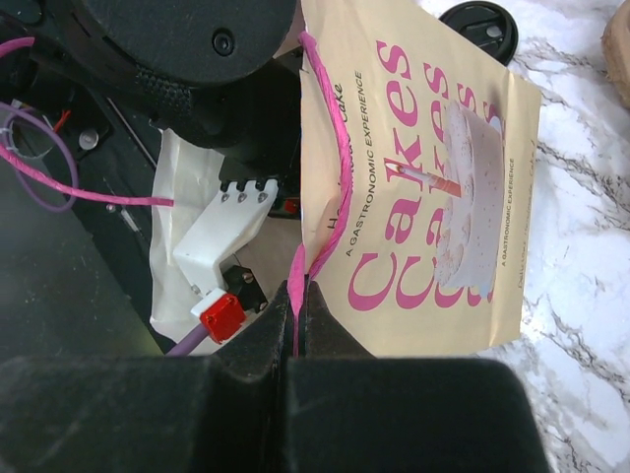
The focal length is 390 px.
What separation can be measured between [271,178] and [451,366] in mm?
171

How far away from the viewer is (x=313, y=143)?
146mm

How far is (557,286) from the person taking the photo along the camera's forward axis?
372mm

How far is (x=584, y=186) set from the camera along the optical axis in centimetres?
37.5

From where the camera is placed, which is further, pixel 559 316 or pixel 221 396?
pixel 559 316

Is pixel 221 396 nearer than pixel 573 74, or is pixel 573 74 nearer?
pixel 221 396

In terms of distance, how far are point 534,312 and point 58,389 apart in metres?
0.419

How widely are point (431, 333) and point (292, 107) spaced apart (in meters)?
0.142

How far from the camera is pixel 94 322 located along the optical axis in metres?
0.489

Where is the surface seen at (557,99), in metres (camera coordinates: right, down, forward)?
(0.244, -0.142, 0.388)

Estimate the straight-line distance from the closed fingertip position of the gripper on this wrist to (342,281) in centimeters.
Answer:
2.2

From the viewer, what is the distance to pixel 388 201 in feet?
0.591

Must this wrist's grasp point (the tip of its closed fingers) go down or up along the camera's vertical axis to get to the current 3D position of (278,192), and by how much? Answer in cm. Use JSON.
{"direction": "up", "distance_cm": 4.3}

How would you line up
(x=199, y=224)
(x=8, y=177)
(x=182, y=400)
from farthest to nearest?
(x=8, y=177) > (x=199, y=224) > (x=182, y=400)

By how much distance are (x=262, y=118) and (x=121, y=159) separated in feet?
1.314

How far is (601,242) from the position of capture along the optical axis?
36.7 centimetres

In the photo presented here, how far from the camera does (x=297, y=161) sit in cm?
18.7

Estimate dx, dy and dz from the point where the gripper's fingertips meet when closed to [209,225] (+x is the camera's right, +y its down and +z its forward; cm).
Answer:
(-5.3, -2.7, 6.0)

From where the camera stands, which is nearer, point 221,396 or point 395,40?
point 221,396

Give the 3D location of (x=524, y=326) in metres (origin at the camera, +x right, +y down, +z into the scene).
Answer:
(0.202, 0.086, 0.376)

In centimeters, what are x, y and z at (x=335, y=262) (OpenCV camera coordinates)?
(0.7, 1.0, 15.9)

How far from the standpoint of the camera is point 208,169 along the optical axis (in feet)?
0.831

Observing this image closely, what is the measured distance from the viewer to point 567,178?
1.244 feet

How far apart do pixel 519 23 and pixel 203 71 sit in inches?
16.91

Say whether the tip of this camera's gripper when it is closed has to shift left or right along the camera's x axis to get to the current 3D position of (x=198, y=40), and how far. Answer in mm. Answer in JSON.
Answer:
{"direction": "left", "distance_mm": 25}

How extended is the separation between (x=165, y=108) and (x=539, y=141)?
14.54 inches

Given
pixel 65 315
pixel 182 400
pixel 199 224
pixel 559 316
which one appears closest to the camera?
pixel 182 400
